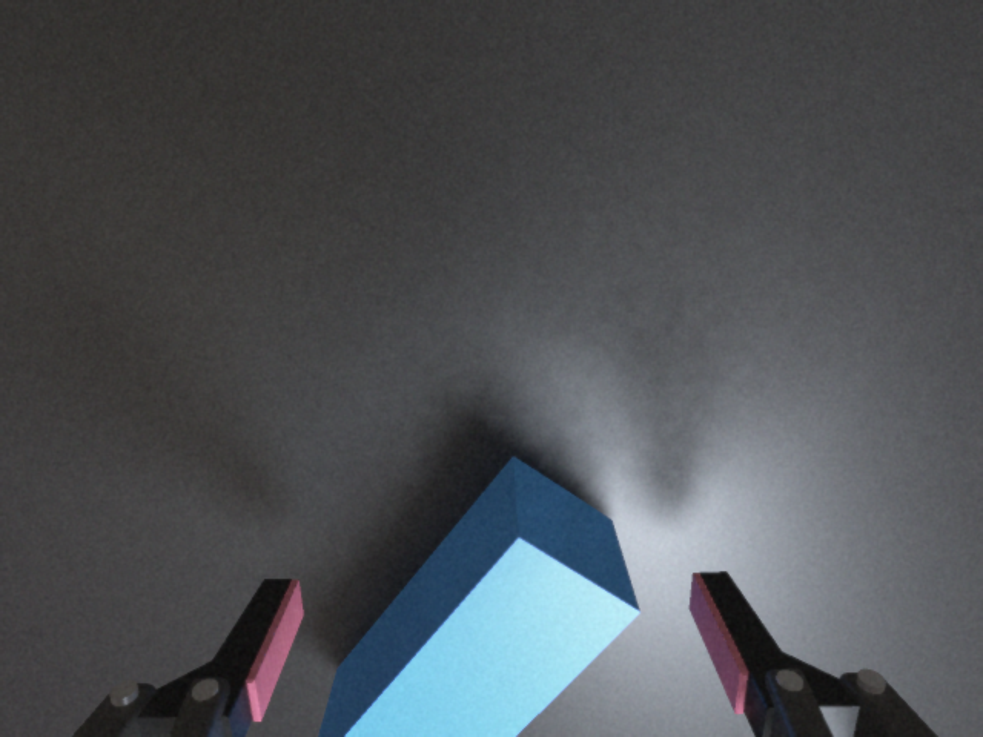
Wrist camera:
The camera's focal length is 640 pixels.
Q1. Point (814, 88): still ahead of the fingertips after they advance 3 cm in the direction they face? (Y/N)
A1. N

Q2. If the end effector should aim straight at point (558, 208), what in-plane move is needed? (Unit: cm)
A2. right: 1.4 cm, up: 9.0 cm

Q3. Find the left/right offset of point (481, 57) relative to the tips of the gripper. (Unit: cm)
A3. left: 0.3 cm

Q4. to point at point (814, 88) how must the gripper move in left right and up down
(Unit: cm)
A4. right: 6.7 cm, up: 11.4 cm

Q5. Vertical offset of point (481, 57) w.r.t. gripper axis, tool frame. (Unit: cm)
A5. up: 12.0 cm

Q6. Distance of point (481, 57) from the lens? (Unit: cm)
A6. around 13.3 cm

